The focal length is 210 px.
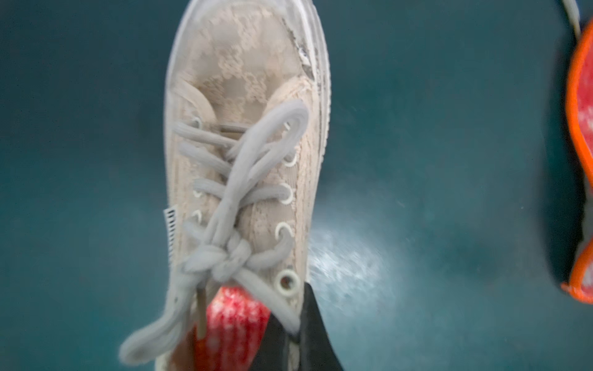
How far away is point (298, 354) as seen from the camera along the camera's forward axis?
0.070 meters

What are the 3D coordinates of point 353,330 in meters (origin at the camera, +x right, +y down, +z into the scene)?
(0.050, 0.119, 0.177)

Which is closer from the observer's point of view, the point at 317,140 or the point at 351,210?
the point at 317,140

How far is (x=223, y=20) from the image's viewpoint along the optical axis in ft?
0.339

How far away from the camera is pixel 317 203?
0.544 ft

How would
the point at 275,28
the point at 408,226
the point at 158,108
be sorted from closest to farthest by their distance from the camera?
1. the point at 275,28
2. the point at 158,108
3. the point at 408,226

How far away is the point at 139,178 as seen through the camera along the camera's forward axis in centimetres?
15.5

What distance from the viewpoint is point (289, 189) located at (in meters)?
0.095

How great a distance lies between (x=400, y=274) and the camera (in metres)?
0.176

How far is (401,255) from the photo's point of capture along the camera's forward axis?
0.175 meters

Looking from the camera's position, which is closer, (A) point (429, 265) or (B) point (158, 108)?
(B) point (158, 108)

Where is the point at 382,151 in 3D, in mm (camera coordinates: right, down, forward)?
(71, -23, 167)

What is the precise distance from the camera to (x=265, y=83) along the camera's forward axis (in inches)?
4.44

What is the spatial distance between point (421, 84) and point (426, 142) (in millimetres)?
43

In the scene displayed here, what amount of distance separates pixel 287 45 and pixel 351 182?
4.04 inches

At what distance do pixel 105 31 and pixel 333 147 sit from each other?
180 millimetres

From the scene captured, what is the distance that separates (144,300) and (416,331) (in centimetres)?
22.9
